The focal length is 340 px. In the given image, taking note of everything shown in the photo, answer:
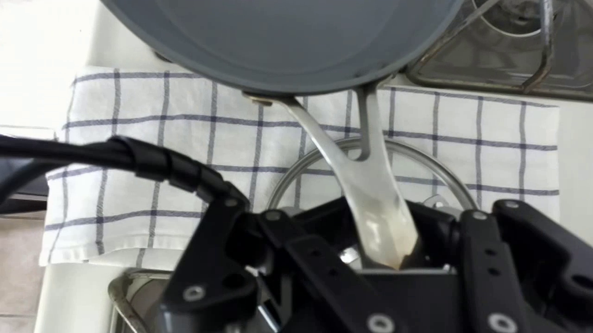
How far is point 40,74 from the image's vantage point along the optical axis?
1.807 ft

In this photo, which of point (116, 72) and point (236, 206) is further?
point (116, 72)

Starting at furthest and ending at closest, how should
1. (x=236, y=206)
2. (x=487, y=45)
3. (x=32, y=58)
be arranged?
(x=32, y=58), (x=487, y=45), (x=236, y=206)

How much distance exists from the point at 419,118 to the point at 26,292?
1132 mm

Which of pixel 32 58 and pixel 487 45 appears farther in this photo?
pixel 32 58

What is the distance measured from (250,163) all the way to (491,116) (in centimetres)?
21.0

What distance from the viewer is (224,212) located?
121mm

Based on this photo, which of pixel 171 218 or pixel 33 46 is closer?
pixel 171 218

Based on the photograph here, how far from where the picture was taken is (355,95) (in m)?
0.287

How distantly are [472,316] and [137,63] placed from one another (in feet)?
0.991

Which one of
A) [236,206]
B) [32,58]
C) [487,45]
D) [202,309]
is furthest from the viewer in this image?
[32,58]

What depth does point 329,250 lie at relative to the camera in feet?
0.303

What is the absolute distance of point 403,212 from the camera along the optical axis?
125 mm

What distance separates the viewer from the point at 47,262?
10.13 inches

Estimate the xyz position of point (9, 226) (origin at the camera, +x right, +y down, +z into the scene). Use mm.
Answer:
(-814, 165, 958)

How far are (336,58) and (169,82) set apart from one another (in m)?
0.163

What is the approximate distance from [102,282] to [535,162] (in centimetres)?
36.4

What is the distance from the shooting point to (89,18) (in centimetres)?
29.6

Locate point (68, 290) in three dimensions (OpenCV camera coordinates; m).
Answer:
(-0.174, 0.093, 0.257)

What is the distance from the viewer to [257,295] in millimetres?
90

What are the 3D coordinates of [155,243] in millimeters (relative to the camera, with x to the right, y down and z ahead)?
(-111, 59, 264)

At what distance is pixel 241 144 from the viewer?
0.919 feet

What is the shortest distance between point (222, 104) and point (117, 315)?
7.15 inches
